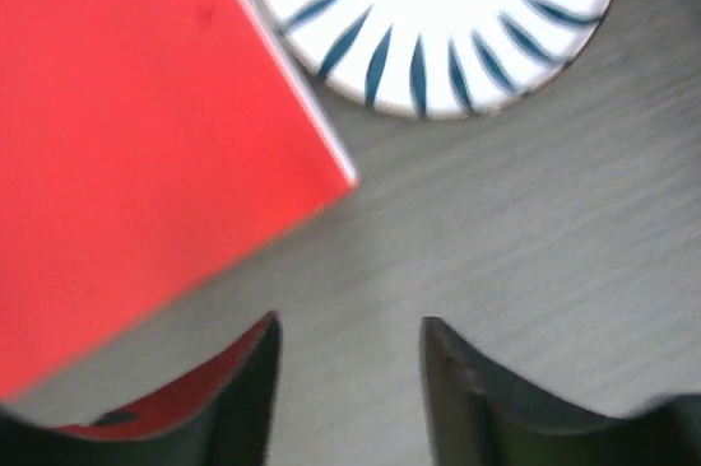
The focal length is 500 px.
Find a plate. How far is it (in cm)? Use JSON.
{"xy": [439, 36], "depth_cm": 26.5}
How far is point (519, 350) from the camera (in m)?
0.285
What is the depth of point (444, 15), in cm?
26.6
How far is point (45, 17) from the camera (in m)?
0.254
